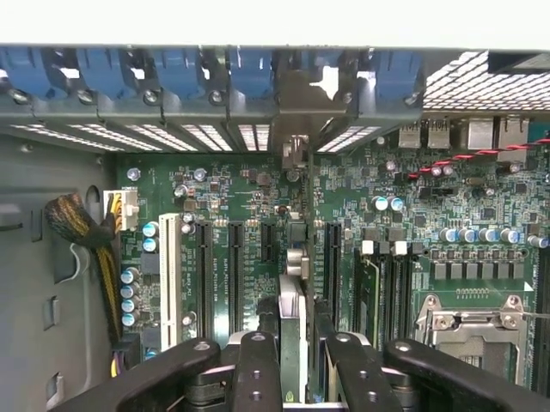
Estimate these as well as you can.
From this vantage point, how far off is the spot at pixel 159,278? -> Around 21.6cm.
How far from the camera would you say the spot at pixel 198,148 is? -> Around 18.8cm.
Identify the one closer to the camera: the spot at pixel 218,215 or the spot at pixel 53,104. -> The spot at pixel 53,104.
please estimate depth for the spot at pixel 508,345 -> Around 22.3cm.
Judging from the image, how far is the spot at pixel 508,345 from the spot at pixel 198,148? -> Around 23.7cm.
